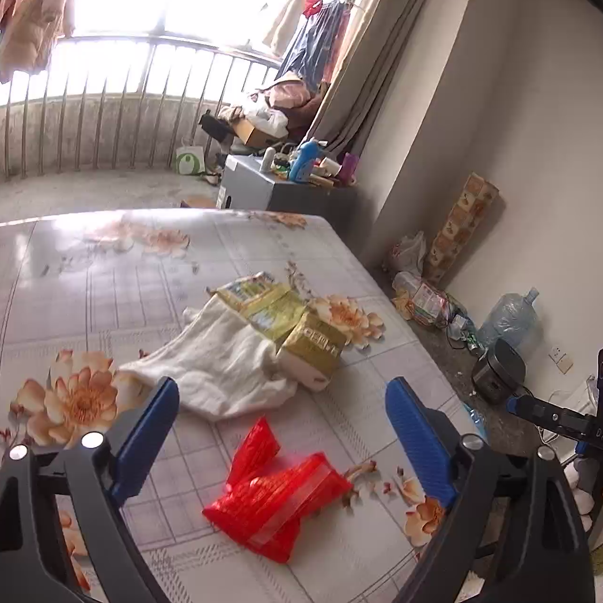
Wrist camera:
With fake shallow focus locked on the nearest part of the scene, which of the gold packet located at (313, 343) or the black cooker would look crisper?
(a) the gold packet
(b) the black cooker
(a) the gold packet
Were the wrist camera rolled upside down about its lens axis, would the black cooker show up to the right or left of the crumpled red wrapper?
(a) right
(b) left
(b) left
If the camera photo were rotated 180 degrees, which side of the black cooker would the green-yellow packet located at (265, 300) appear on: right or left?
(a) left
(b) right
(b) right
